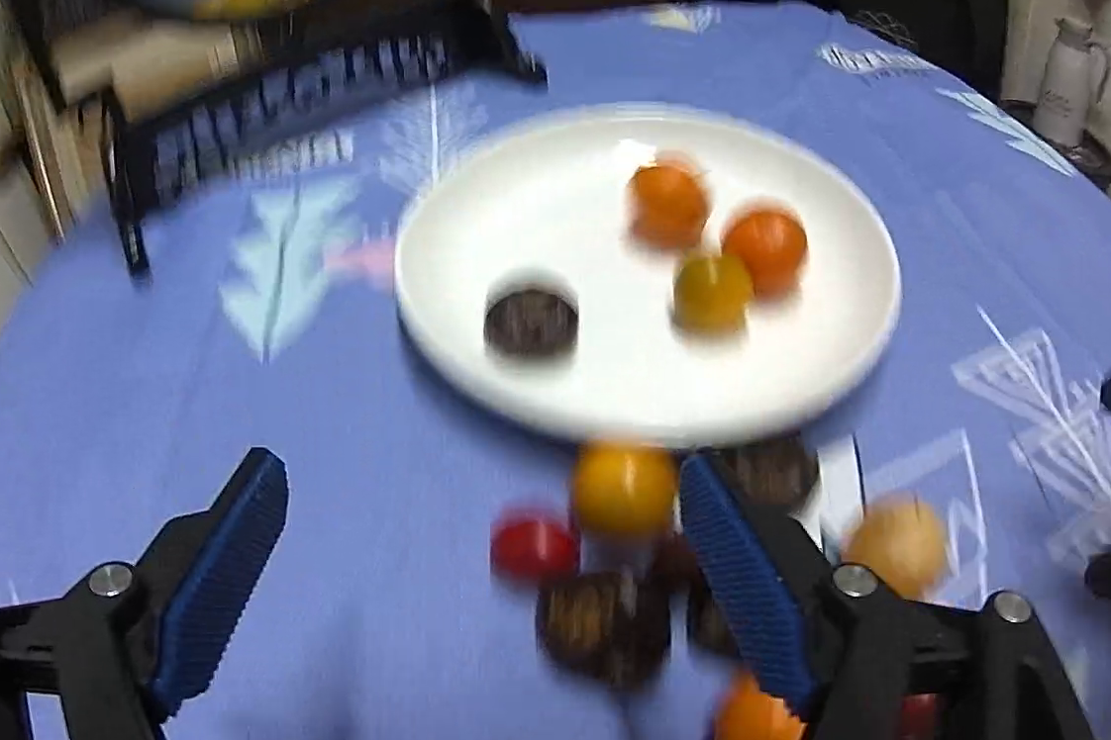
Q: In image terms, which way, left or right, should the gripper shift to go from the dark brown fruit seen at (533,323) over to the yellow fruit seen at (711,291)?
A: right
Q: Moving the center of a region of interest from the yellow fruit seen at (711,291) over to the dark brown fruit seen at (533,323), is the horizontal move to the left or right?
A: left
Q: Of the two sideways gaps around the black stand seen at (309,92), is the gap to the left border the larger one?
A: no
